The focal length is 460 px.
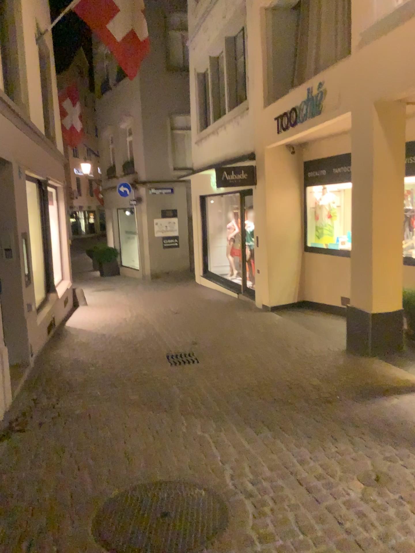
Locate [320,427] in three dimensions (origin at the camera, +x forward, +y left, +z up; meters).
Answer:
(3.46, -0.85, -1.18)

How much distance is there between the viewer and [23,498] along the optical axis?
264 centimetres

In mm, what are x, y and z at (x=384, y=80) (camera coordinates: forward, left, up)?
(4488, -1737, 1859)

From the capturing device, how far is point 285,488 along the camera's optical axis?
8.77ft

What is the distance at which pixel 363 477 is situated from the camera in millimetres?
2729

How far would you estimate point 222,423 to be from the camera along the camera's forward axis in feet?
12.0

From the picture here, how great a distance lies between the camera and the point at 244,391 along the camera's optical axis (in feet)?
14.3

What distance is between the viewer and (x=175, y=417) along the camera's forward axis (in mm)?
3803

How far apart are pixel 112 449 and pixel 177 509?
2.89 feet

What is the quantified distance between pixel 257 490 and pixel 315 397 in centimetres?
157

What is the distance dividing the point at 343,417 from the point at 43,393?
2.75 metres

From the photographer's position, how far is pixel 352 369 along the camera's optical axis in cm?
473

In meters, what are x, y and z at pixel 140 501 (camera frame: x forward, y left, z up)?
(2.60, 0.37, -1.30)

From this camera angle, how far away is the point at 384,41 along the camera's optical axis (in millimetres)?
4379

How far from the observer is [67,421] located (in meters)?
3.74
